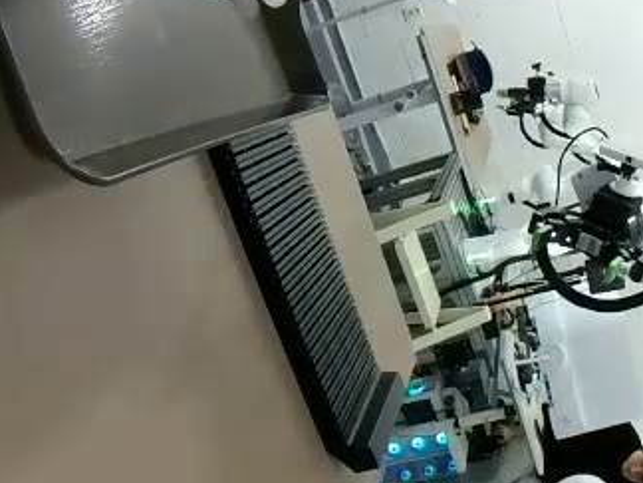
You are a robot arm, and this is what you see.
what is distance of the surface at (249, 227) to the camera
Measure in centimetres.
Approximately 68.7 cm.
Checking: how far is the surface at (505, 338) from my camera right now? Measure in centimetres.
Maybe 265.3 cm.
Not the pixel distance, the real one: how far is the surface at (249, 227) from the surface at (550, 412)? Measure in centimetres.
Estimated: 237.6 cm.
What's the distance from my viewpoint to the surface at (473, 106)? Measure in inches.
About 105.1 in.
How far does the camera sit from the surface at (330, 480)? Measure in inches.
I'd say 28.2 in.
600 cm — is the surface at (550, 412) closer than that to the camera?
Yes
